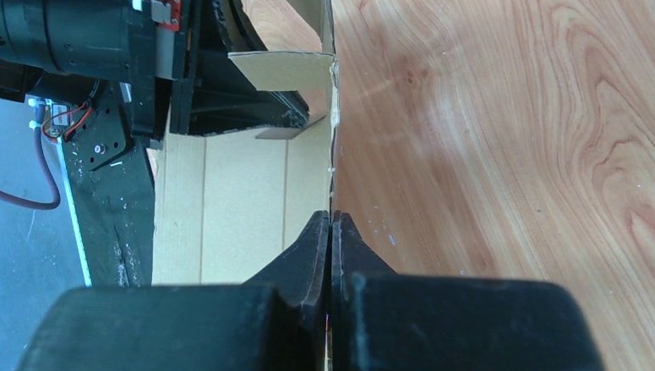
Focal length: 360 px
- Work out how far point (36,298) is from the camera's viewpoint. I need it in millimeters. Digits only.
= 432
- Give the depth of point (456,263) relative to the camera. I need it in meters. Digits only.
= 0.254
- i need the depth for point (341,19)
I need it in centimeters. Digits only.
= 29.1
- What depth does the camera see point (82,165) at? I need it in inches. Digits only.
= 16.0
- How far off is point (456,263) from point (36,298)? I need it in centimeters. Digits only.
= 47.9
